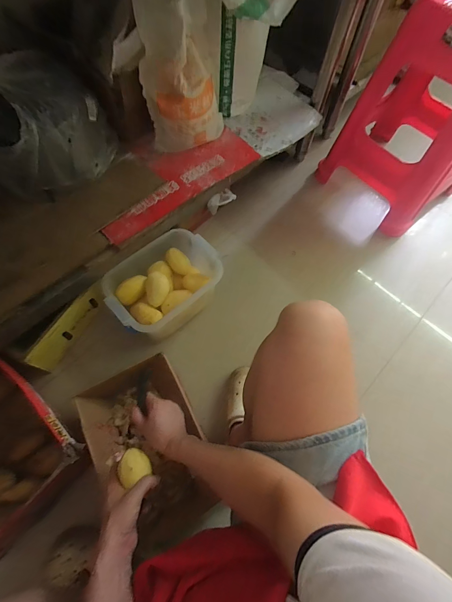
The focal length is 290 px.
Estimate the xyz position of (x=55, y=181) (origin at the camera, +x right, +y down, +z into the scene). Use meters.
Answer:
(-0.387, -0.271, 0.665)

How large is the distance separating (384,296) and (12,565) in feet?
3.65

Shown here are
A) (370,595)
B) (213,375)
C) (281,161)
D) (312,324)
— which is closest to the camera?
(370,595)

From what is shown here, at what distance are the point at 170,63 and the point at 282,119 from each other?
0.41 meters

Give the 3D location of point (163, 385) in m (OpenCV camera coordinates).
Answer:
(-0.148, 0.201, 0.700)

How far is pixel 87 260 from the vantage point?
67.1 centimetres

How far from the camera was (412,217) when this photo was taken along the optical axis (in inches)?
36.68

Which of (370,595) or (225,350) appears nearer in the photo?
(370,595)

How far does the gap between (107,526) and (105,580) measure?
5.4 cm

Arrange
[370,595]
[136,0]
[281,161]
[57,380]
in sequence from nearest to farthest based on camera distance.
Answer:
1. [370,595]
2. [136,0]
3. [57,380]
4. [281,161]

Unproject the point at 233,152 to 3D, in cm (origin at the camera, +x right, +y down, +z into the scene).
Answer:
(2.0, -41.2, 81.0)

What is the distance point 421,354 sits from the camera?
0.82m

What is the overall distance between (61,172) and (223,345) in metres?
0.62

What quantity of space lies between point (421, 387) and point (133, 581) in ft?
2.59

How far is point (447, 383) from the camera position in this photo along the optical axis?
2.648ft

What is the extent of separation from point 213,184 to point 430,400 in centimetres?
82.0

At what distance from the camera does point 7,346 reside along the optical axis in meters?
0.62

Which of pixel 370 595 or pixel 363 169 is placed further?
pixel 363 169

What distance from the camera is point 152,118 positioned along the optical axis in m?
0.76

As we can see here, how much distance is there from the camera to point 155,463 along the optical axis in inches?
25.57

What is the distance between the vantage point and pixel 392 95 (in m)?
0.99

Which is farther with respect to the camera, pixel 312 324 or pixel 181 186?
pixel 181 186

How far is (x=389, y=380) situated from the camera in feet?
2.61
